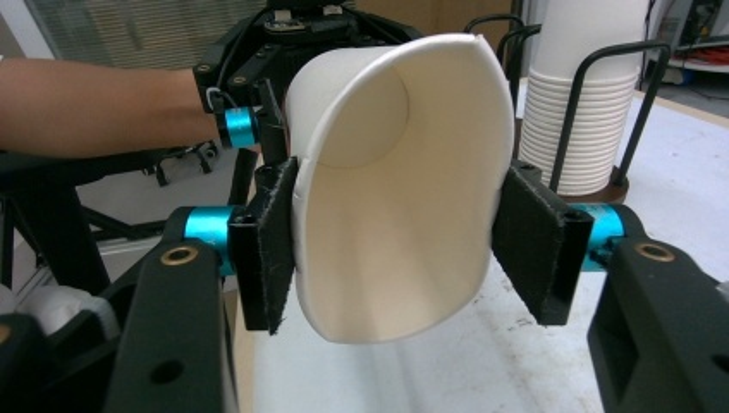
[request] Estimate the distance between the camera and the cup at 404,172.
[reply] 158mm
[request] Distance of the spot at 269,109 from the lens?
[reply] 137mm
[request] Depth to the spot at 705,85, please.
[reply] 2356mm
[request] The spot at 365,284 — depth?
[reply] 121mm
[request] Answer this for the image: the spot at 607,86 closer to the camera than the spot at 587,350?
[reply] No
